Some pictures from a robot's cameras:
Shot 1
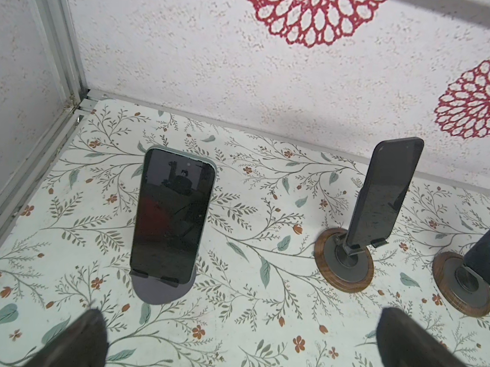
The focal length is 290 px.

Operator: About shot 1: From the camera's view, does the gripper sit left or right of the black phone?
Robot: Left
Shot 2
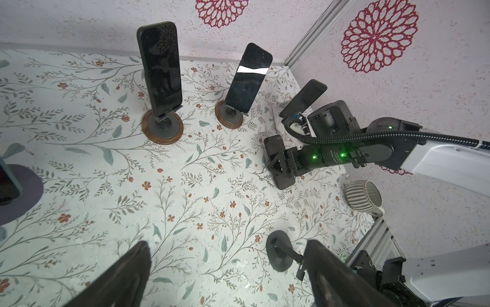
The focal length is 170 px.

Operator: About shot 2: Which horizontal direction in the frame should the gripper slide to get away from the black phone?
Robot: Right
